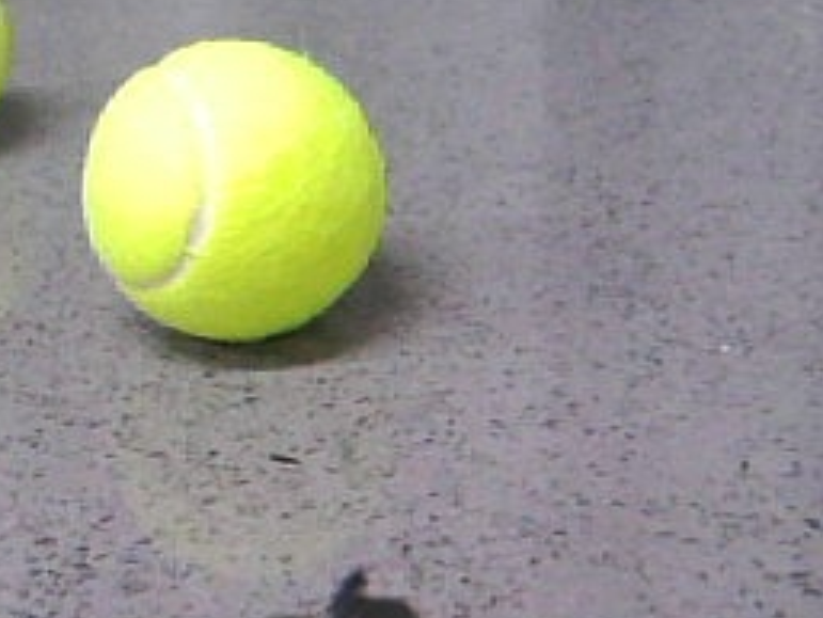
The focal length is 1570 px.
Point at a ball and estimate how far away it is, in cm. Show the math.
Pixel: (235, 174)
Endpoints: (109, 273), (360, 106)
Apparent span = sqrt((360 - 109)^2 + (273 - 106)^2) = 301 px
Actual span ≈ 6.5 cm
Depth = focal length * actual span / apparent span = 1570 * 6.5 / 301 = 33.9 cm
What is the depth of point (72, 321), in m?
0.367
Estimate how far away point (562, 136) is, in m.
0.462
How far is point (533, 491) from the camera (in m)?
0.297
